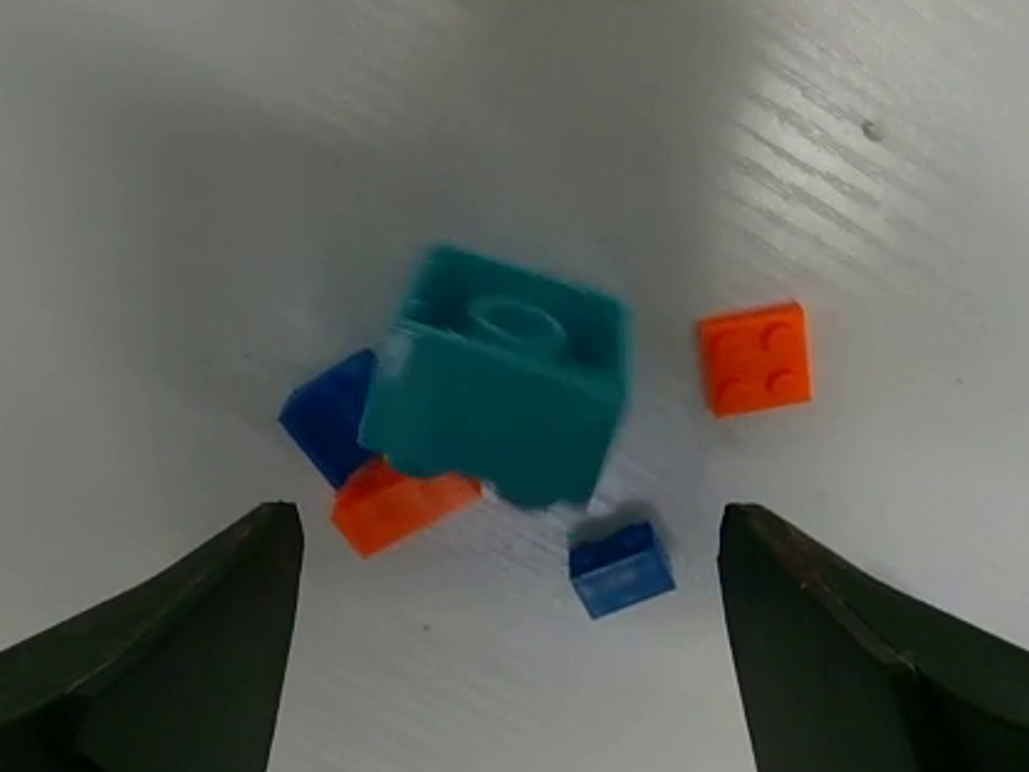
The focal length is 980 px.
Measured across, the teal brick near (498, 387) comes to 3.1 centimetres.
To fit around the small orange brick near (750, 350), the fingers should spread 1.6 centimetres.
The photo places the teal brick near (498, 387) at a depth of 12.3 centimetres.
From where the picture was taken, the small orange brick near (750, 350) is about 15.1 centimetres away.
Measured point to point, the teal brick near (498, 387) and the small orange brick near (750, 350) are 4.7 centimetres apart.
